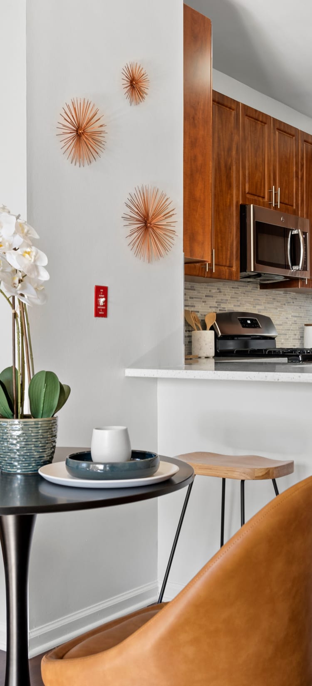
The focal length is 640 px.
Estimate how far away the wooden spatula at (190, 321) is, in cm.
409.0
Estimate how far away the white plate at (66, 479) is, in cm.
130.7
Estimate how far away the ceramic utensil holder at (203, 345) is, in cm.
401.6
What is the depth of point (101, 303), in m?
2.566
